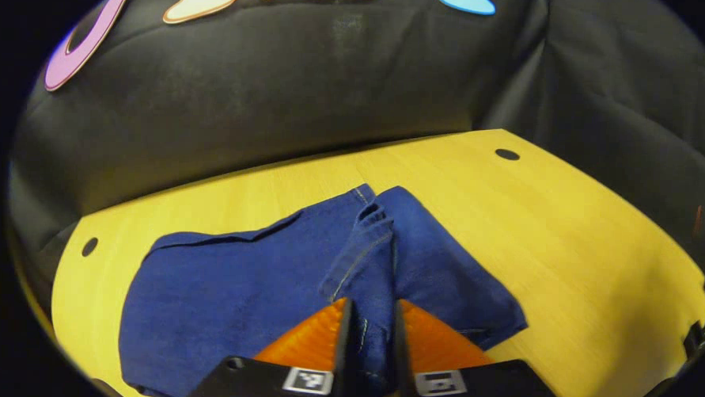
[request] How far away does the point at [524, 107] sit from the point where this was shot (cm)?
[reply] ~37.2 cm
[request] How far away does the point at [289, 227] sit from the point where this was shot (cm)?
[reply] ~25.3 cm
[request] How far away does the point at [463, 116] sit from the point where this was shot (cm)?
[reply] ~43.2 cm
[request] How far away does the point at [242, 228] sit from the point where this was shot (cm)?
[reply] ~30.2 cm
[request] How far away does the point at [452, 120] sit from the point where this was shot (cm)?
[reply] ~44.1 cm
